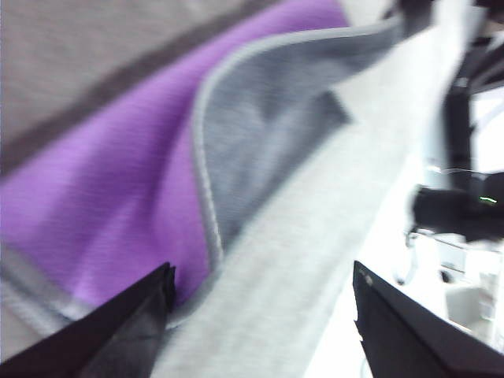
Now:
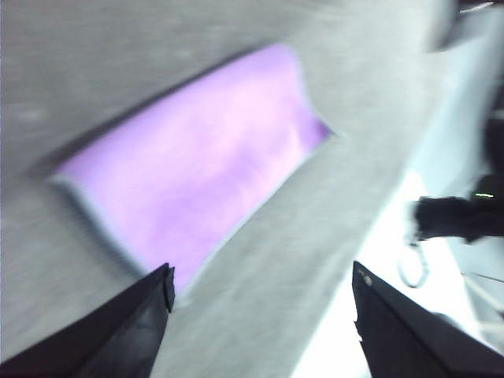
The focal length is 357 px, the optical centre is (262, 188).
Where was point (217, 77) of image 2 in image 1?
[226, 42]
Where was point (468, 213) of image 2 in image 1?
[473, 213]
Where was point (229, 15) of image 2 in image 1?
out of view
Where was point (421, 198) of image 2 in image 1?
[420, 187]
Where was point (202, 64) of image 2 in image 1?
[206, 20]
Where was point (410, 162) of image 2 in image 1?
[413, 148]
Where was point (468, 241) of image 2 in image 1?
[467, 242]
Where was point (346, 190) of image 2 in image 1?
[356, 187]
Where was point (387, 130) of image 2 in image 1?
[398, 112]
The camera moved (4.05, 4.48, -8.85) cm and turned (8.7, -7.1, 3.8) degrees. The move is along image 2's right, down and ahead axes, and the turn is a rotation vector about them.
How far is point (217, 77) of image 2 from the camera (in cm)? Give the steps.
In image 1: (226, 42)
Lens distortion: small
Corrected for the turn = (226, 42) rotated by (-8.7, 7.1, -3.8) degrees = (264, 104)
Parallax in x = 264 − 217 = 47 px
Pixels from centre = 264 − 262 = 2 px
Depth = (focal length × move right − pixels from centre × move ahead) ÷ parallax = (357 × 4.05 − 2 × (-8.85)) ÷ 47 = (1445.85 − (-17.7)) ÷ 47 = 1463.55 ÷ 47 = 31.1 cm
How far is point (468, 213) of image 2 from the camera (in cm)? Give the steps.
In image 1: (473, 213)
Lens distortion: small
Corrected for the turn = (473, 213) rotated by (-8.7, 7.1, -3.8) degrees = (546, 256)
Parallax in x = 546 − 468 = 78 px
Pixels from centre = 546 − 262 = 284 px
Depth = (focal length × move right − pixels from centre × move ahead) ÷ parallax = (357 × 4.05 − 284 × (-8.85)) ÷ 78 = (1445.85 − (-2513.4)) ÷ 78 = 3959.25 ÷ 78 = 50.8 cm
